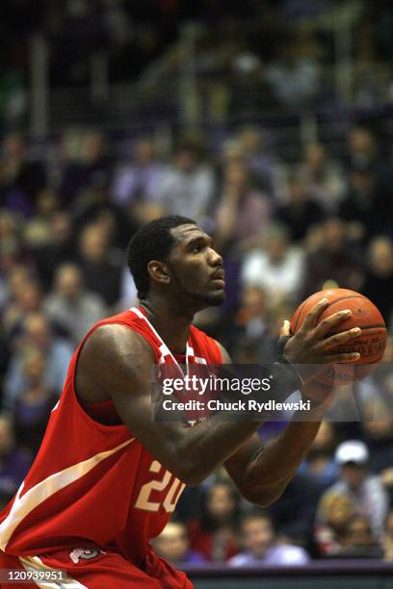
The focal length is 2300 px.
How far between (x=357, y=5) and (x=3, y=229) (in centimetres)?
523

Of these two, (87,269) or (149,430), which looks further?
(87,269)

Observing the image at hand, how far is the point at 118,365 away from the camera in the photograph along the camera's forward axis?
8203mm

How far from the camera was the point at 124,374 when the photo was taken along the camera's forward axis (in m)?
8.16

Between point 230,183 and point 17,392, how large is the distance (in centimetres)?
311

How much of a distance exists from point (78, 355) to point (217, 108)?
18318mm

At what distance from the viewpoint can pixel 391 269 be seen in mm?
18437

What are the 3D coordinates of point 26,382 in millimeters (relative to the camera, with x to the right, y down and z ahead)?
(-1475, 765, 19969)

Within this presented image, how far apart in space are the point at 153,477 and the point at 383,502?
693 cm

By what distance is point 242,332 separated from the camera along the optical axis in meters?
18.9

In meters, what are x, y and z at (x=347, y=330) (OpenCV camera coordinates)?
(0.49, 0.12, 7.42)

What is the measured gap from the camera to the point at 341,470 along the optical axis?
623 inches

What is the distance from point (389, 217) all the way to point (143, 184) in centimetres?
510

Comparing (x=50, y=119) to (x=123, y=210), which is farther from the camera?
(x=50, y=119)

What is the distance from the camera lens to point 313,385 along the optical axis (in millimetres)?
7793

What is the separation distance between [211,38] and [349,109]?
4.33m

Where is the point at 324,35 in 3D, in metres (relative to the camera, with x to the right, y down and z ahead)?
(1.46, -2.97, 26.30)

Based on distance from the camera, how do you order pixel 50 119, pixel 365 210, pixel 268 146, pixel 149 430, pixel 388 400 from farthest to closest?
pixel 50 119 → pixel 268 146 → pixel 365 210 → pixel 388 400 → pixel 149 430

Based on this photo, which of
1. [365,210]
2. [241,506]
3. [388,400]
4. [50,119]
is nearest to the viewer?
[388,400]

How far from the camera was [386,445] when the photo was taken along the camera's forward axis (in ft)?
54.7

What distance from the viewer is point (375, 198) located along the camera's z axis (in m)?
20.2

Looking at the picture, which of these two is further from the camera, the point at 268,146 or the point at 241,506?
the point at 268,146

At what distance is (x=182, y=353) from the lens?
358 inches
